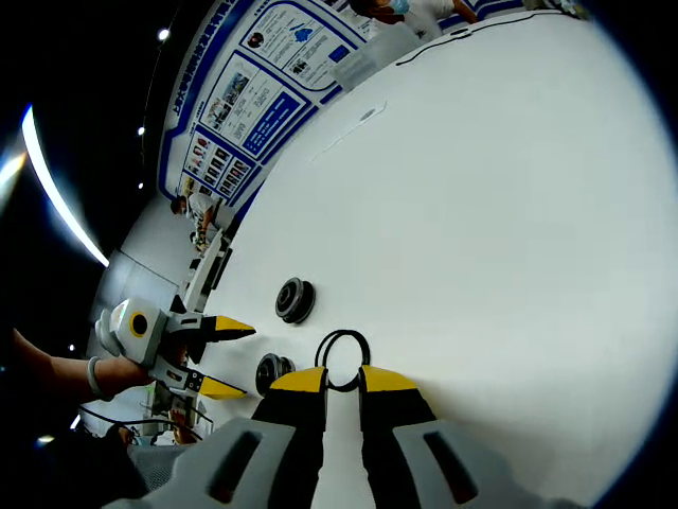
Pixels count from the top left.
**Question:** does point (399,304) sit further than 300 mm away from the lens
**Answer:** no

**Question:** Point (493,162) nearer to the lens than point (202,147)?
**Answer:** yes

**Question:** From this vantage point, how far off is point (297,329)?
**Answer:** about 201 mm

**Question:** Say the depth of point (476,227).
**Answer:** about 118 mm

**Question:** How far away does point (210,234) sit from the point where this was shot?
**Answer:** about 2075 mm

